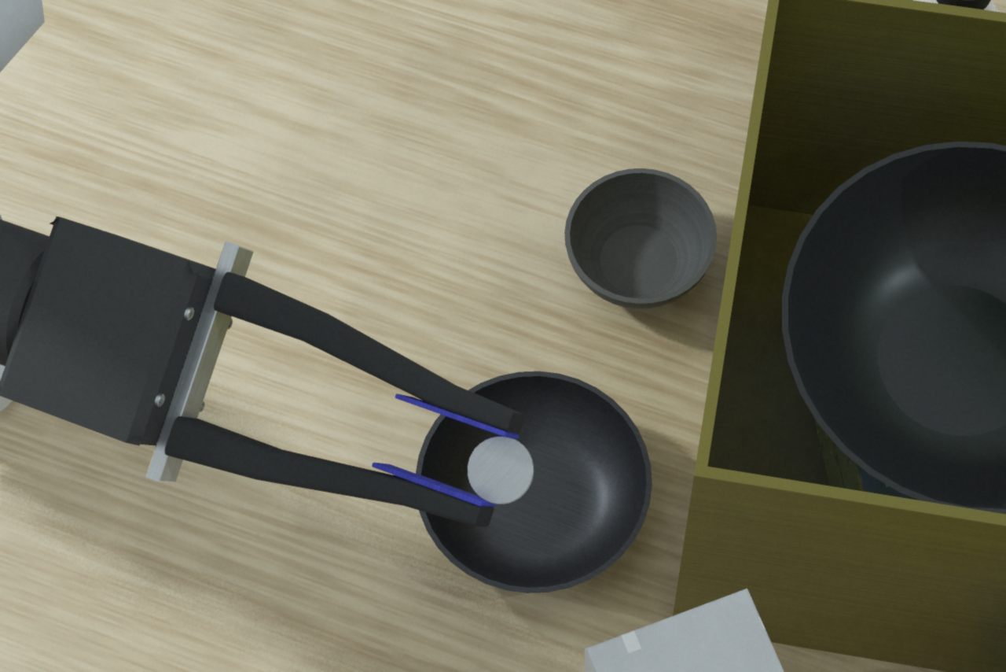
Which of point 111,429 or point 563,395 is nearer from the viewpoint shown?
point 111,429

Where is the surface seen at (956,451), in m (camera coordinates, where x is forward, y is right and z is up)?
(1.038, 0.222, -0.056)

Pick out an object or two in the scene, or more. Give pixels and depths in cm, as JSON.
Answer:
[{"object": "coin", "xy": [500, 470], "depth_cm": 77.2}]

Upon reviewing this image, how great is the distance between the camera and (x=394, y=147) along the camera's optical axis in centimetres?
124.7

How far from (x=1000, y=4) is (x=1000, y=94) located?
0.742ft

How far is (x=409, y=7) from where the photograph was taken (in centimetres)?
128.8

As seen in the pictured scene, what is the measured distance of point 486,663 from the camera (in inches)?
43.88

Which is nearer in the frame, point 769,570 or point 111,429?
point 111,429

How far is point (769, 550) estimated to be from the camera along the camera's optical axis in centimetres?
98.9

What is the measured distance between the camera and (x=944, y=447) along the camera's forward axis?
1.039 metres

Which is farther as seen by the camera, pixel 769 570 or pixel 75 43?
pixel 75 43

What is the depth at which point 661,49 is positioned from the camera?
1.270m

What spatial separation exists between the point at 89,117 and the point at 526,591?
0.404 m

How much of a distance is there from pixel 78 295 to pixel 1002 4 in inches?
27.25

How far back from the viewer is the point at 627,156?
124.0cm

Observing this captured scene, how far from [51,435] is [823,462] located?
1.397 feet

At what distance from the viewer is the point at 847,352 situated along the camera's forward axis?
3.451 ft

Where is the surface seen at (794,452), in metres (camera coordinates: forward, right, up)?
(1.156, 0.159, -0.064)
